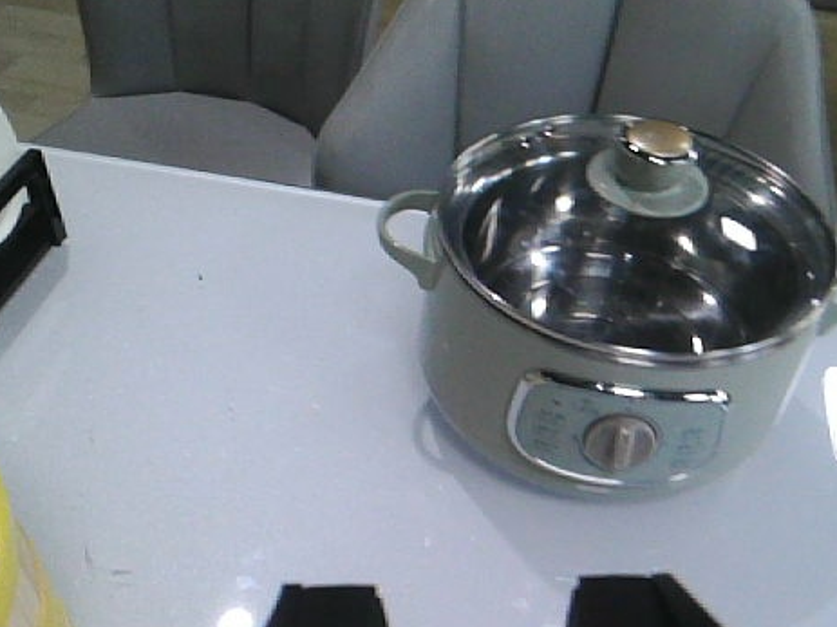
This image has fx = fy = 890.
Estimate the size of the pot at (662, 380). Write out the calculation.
True size ~ 25.4 cm
Opposite edges: (465, 150), (760, 438)
Apparent size = sqrt((760 - 465)**2 + (438 - 150)**2) = 412 px
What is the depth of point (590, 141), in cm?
56.6
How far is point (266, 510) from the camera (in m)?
0.542
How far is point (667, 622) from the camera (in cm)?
10.2
